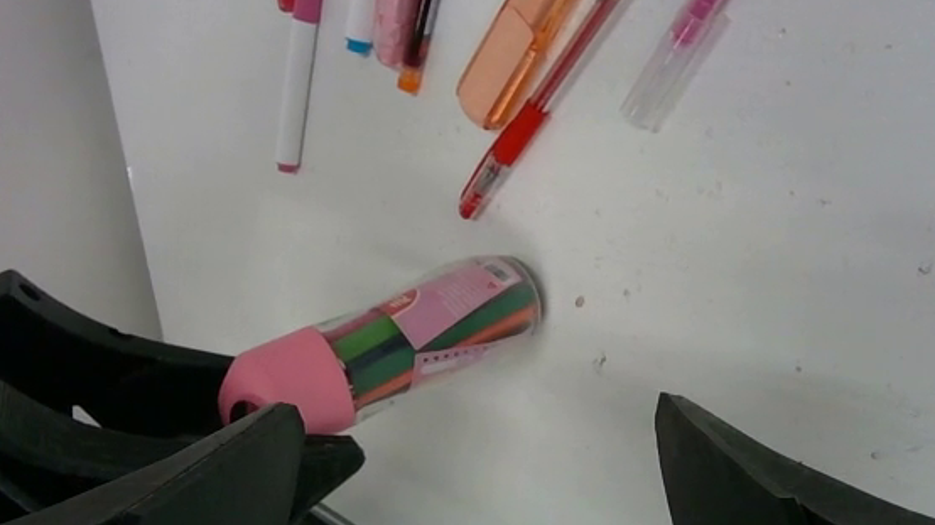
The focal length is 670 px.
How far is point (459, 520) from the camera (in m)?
0.393
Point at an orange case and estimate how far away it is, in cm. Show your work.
Location: (500, 73)
Edge pixels: (501, 8), (554, 37)
Span in the image = √((554 − 501)² + (37 − 8)²) = 60 px
True span ≈ 2.4 cm
Depth = focal length × true span / span in the image = 670 × 2.4 / 60 = 26.8 cm
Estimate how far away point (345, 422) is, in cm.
24.5
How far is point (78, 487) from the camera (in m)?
0.179
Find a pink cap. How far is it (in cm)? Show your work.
Location: (292, 368)
Edge pixels: (224, 418), (343, 371)
Span in the image = √((343 − 224)² + (418 − 371)²) = 128 px
True span ≈ 4.5 cm
Depth = focal length × true span / span in the image = 670 × 4.5 / 128 = 23.6 cm
